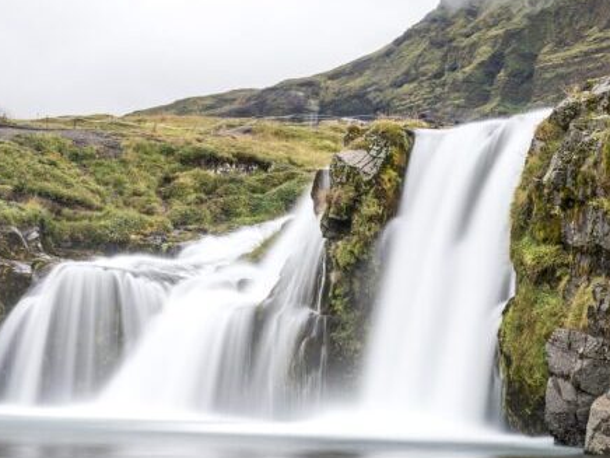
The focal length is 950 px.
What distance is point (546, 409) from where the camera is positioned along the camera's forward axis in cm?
2336

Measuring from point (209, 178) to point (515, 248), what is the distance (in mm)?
37994

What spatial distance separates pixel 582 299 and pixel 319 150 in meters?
54.1

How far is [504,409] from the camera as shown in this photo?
26160 millimetres

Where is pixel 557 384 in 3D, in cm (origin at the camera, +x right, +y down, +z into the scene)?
(615, 378, 2301)

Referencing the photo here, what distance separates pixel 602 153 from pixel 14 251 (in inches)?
1135

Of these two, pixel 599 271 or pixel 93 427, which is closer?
pixel 599 271

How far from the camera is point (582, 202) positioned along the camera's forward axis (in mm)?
24698

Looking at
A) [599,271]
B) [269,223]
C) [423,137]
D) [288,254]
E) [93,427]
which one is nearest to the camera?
[599,271]

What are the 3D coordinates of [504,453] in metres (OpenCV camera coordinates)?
(4.55, 5.11, 21.58)

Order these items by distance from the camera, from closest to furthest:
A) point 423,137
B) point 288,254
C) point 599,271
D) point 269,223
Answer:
1. point 599,271
2. point 423,137
3. point 288,254
4. point 269,223

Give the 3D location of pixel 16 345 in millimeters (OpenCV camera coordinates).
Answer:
(-12672, 5095, 41833)

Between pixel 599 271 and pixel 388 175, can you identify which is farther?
pixel 388 175

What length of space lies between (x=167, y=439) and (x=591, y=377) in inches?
453

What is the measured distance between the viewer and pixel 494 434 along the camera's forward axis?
25962 millimetres

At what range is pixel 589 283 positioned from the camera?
23621 mm

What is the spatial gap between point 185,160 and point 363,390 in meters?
36.9

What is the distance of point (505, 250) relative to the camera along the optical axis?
29340mm

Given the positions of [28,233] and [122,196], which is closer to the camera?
[28,233]

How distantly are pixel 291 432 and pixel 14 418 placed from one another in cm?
1203

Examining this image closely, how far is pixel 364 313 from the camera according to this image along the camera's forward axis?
1309 inches

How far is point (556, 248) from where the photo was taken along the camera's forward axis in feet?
83.3

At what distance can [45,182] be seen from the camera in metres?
55.3
